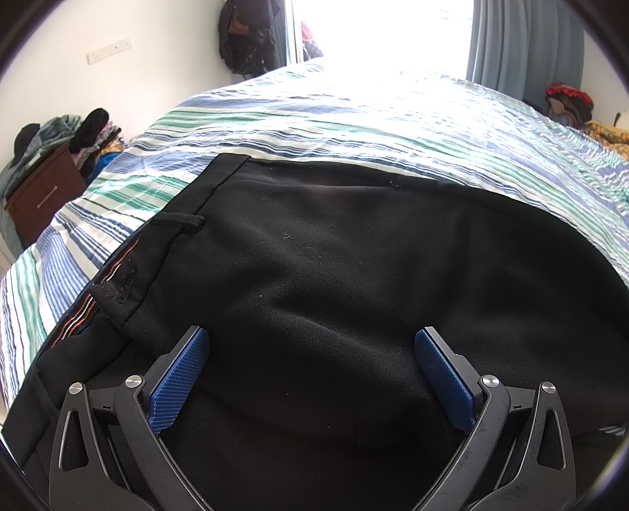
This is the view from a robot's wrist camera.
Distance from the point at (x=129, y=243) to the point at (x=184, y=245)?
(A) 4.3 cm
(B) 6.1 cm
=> B
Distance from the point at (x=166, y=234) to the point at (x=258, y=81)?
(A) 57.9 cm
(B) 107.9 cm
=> A
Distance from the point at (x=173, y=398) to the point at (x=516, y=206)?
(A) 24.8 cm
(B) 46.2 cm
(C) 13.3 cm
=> A
